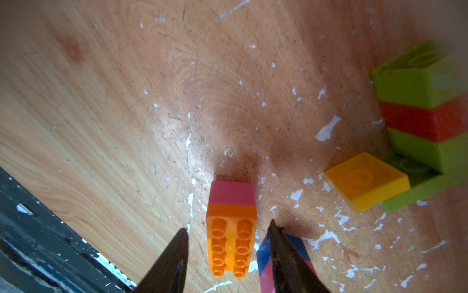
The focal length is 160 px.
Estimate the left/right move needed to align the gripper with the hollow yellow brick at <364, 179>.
8.4 cm right

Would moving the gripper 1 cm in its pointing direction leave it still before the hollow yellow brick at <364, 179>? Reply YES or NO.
YES

